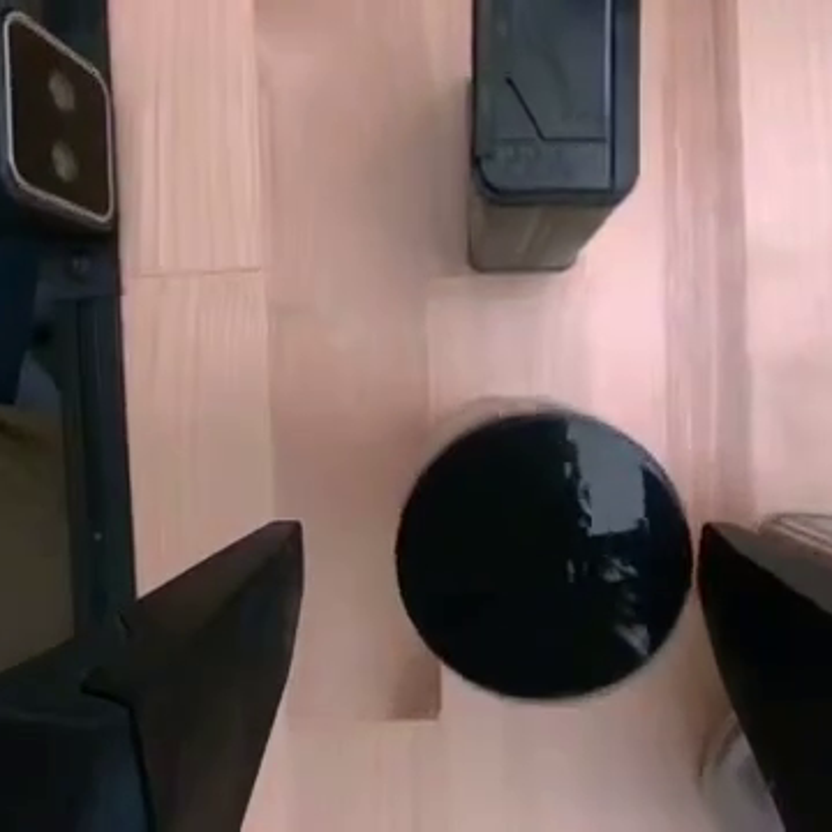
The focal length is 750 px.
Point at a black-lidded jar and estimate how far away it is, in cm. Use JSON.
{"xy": [546, 541], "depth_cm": 10.7}
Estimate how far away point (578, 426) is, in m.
0.11
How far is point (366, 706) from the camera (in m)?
0.22
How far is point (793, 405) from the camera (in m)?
0.22
